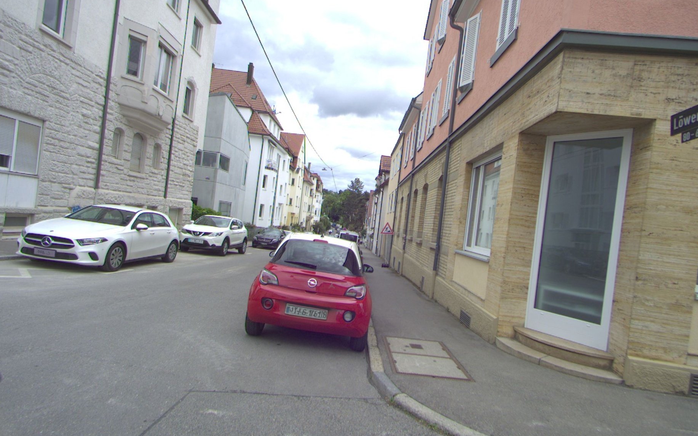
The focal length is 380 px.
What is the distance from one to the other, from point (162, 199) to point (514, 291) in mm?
16103

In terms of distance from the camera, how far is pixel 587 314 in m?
5.26

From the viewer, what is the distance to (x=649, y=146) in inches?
183

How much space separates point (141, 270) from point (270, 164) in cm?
3585

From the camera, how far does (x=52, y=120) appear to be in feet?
35.9

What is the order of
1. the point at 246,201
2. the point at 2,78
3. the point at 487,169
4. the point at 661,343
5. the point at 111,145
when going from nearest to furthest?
the point at 661,343 < the point at 487,169 < the point at 2,78 < the point at 111,145 < the point at 246,201

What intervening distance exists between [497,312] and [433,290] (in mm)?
4403

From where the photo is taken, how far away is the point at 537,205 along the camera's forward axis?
5.77m

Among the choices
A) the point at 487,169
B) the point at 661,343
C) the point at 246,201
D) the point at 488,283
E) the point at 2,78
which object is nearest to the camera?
the point at 661,343

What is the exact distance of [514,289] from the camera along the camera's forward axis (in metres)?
5.77

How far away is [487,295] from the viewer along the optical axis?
6438mm

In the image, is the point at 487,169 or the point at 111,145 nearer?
the point at 487,169

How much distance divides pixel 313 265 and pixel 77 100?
11.2m

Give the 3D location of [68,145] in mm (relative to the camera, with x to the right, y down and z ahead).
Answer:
(-8601, -2148, 11613)

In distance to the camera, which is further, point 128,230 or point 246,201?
point 246,201

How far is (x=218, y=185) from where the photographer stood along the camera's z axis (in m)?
27.2

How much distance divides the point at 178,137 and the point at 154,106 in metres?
3.51

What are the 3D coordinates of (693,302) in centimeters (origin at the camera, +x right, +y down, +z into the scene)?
(406, 96, 442)

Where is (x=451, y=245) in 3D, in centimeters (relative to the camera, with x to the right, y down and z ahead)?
(252, 66, 930)

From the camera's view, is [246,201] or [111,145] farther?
[246,201]

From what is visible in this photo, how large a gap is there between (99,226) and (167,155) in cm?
987

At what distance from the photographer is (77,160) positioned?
1204 centimetres

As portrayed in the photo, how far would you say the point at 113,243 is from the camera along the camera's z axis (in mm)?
8096
